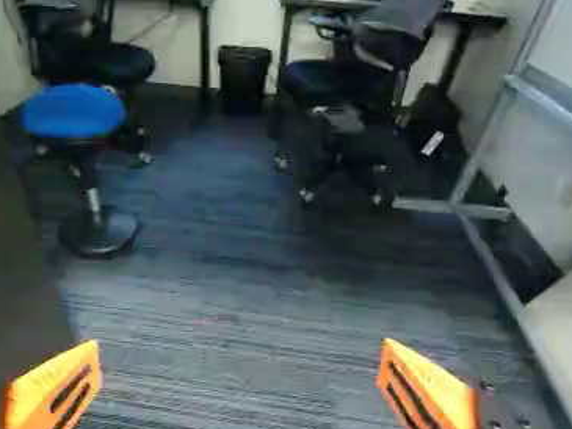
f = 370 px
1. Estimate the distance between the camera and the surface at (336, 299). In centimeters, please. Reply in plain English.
The z-distance from the camera to the surface at (336, 299) is 140 cm.
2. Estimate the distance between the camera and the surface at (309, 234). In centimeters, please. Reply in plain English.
The z-distance from the camera to the surface at (309, 234) is 172 cm.
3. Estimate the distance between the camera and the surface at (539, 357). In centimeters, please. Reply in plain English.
The z-distance from the camera to the surface at (539, 357) is 122 cm.
